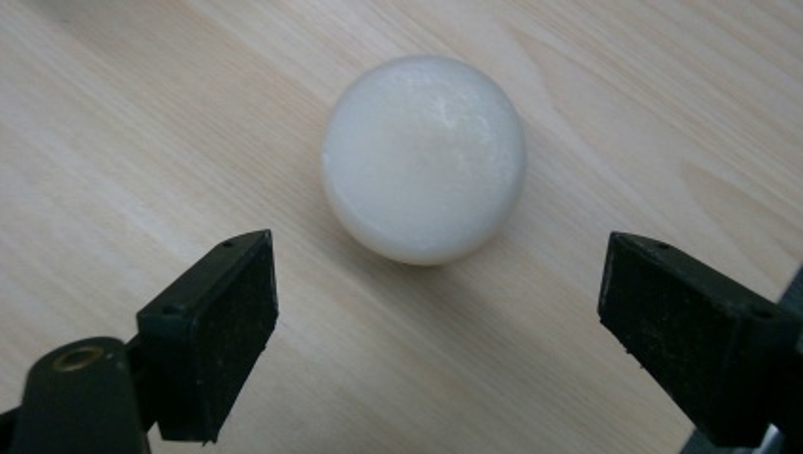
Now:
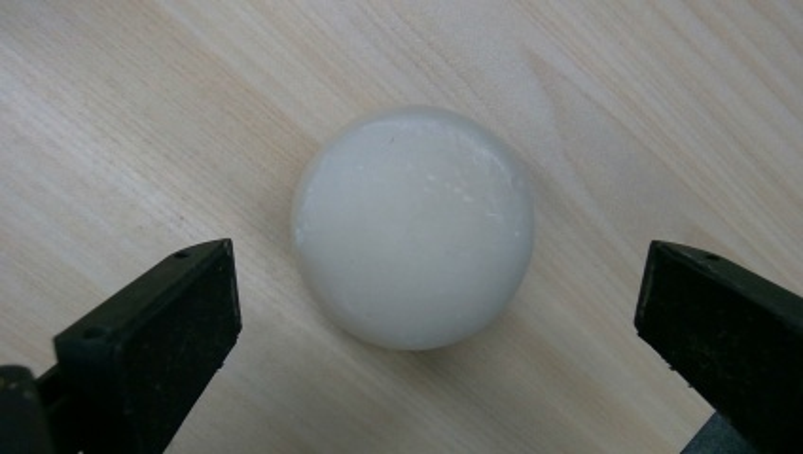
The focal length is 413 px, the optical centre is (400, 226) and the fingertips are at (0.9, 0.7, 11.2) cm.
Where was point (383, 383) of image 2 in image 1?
[410, 325]
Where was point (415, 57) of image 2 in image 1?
[417, 40]
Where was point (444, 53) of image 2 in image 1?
[440, 35]
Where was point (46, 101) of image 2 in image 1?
[130, 100]
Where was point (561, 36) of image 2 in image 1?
[539, 13]
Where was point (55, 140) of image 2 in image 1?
[133, 127]
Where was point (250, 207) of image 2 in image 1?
[287, 170]
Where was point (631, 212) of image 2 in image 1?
[623, 154]
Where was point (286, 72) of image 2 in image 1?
[314, 61]
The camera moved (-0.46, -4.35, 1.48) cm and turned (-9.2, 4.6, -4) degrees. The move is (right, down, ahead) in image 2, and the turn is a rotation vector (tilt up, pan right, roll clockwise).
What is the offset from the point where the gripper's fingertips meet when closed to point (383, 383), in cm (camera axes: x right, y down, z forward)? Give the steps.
In image 1: (410, 325)
Lens distortion: small
Corrected for the turn = (410, 325) rotated by (9.2, -4.6, 4) degrees = (372, 256)
Disparity in y = 256 - 383 = -127 px
Pixels from centre = 256 - 226 = 30 px
Depth = (focal length * move down - pixels from centre * move ahead) / disparity = (413 * (-4.35) - 30 * 1.48) / (-127) = (-1796.55 - 44.4) / (-127) = -1840.95 / (-127) = 14.5 cm
Right of the camera = (x - centre x) * depth / focal length = (383 - 400) * 14.5 / 413 = -0.6 cm
Down from the camera = (y - centre y) * depth / focal length = (383 - 226) * 14.5 / 413 = 5.5 cm
Offset = (right, down, depth) - fingertips = (-0.6, 5.5, 14.5) - (0.9, 0.7, 11.2) = (-1.5, 4.8, 3.3) cm
Between the fingers? no
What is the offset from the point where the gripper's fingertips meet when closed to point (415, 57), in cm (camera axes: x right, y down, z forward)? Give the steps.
In image 1: (417, 40)
Lens distortion: small
Corrected for the turn = (417, 40) rotated by (9.2, -4.6, 4) degrees = (400, -46)
Disparity in y = -46 - 57 = -103 px
Pixels from centre = -46 - 226 = -272 px
Depth = (focal length * move down - pixels from centre * move ahead) / disparity = (413 * (-4.35) - (-272) * 1.48) / (-103) = (-1796.55 - (-402.56)) / (-103) = -1393.99 / (-103) = 13.5 cm
Right of the camera = (x - centre x) * depth / focal length = (415 - 400) * 13.5 / 413 = 0.5 cm
Down from the camera = (y - centre y) * depth / focal length = (57 - 226) * 13.5 / 413 = -5.5 cm
Offset = (right, down, depth) - fingertips = (0.5, -5.5, 13.5) - (0.9, 0.7, 11.2) = (-0.4, -6.2, 2.3) cm
Between the fingers? no
